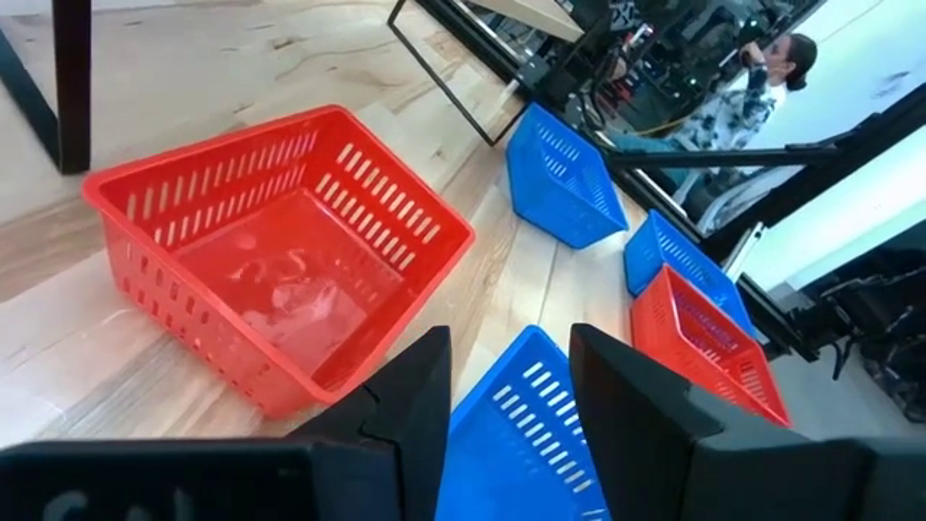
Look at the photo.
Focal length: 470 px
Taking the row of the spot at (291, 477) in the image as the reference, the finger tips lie above it.
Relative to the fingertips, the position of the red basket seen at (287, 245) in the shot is higher.
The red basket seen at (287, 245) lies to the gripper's left.
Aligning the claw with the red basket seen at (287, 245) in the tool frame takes 11.3cm left and 2.5cm down.
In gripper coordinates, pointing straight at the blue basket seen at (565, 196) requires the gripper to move down.
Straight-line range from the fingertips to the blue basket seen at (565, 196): 35.7cm.
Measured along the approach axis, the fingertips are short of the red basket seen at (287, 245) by 15.7cm.
